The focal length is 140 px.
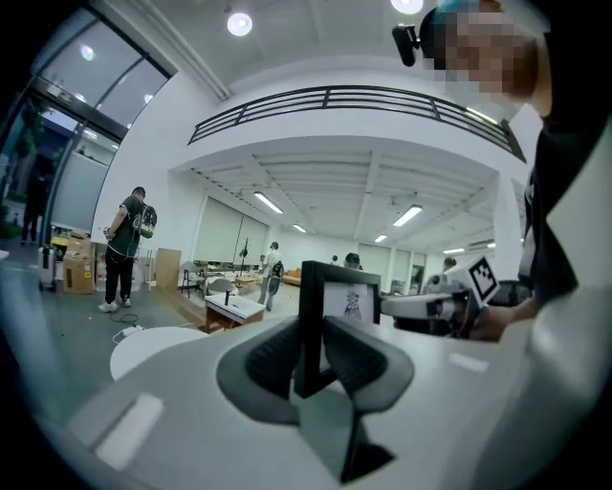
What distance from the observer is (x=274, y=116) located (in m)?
1.474

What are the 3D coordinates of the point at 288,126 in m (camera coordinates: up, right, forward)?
(1.350, -0.261, 1.381)

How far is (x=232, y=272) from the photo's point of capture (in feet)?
16.207

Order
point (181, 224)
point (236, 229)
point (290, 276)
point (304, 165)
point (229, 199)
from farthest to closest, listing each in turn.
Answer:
point (290, 276) → point (236, 229) → point (229, 199) → point (181, 224) → point (304, 165)

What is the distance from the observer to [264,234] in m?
5.518

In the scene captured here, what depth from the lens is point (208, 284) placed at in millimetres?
2326

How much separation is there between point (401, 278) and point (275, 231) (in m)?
5.088

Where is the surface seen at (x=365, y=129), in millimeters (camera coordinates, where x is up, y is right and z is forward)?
(1122, 535, 1145)

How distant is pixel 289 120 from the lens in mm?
1396

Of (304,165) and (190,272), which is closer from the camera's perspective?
(304,165)

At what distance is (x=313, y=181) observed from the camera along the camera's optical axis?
2700 millimetres

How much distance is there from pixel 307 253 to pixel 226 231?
3.080 m

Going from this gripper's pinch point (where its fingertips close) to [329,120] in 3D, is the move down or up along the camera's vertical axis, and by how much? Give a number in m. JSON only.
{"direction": "up", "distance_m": 1.381}

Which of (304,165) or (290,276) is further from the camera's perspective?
(290,276)

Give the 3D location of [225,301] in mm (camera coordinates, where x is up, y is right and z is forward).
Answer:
(-627, -930, 1371)

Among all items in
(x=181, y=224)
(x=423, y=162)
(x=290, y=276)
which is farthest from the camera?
(x=290, y=276)

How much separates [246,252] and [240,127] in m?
4.085

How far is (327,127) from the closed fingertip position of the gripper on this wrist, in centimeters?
170.5

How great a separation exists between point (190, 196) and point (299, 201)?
2875 mm

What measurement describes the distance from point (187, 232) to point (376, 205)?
4703 mm

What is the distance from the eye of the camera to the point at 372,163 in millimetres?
1636

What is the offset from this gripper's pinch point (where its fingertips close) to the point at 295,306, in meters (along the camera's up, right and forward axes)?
(-1.682, -0.451, 3.692)

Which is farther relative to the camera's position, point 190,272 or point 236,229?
point 236,229

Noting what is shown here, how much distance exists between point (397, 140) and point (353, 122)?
1.580 ft

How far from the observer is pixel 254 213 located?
5.517 meters

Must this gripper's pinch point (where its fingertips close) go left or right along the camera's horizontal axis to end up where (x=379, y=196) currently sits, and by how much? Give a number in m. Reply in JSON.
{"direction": "right", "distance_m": 1.376}

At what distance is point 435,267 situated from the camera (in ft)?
14.580
